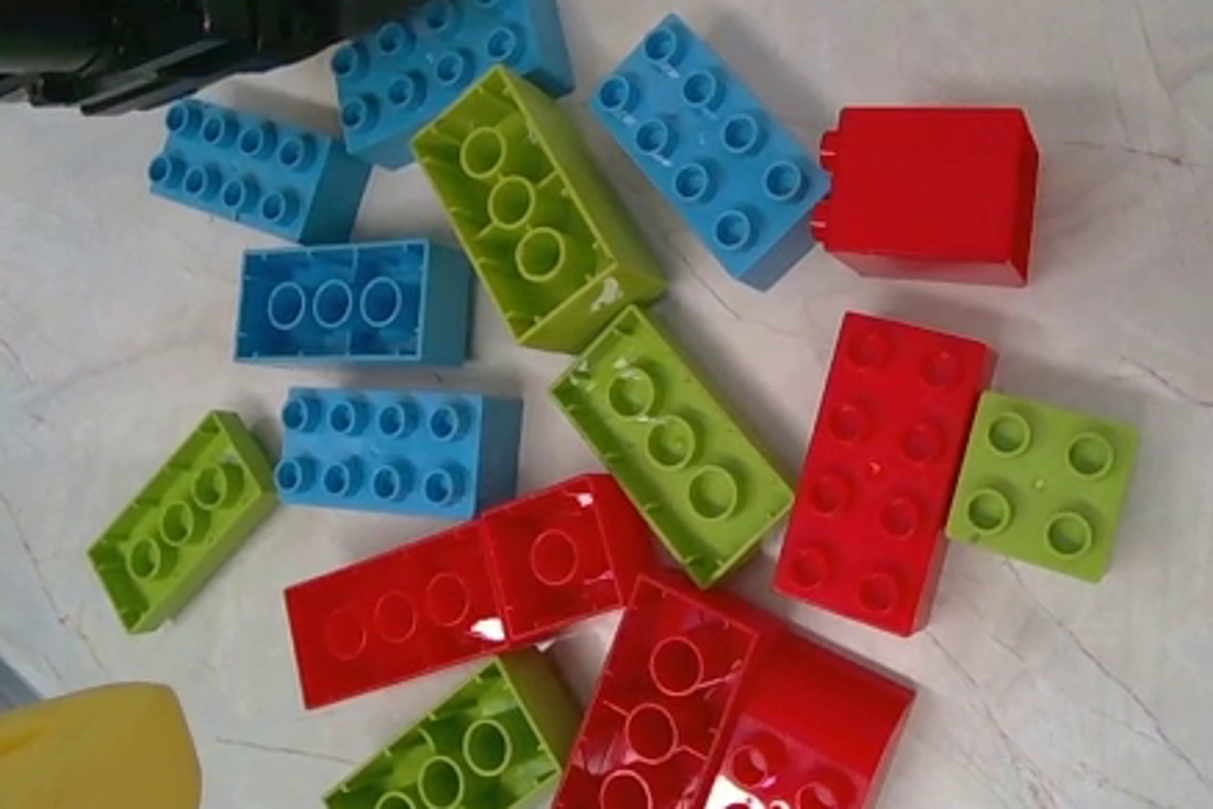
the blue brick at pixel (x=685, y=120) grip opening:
31 mm
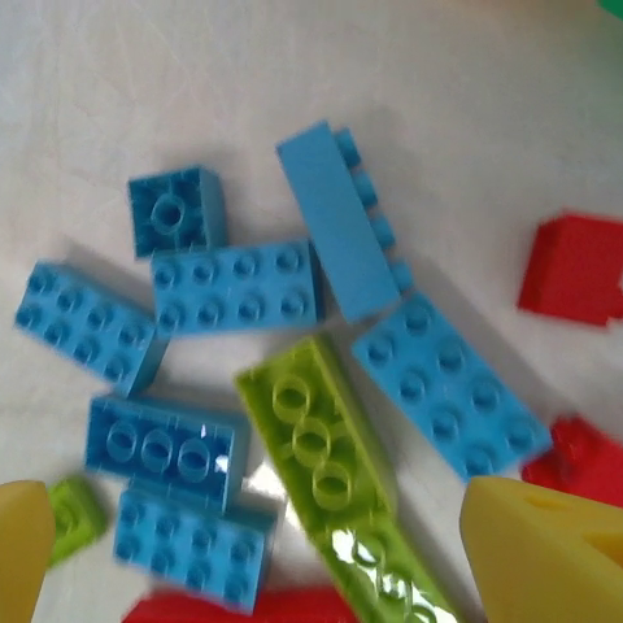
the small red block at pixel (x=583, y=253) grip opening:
28 mm
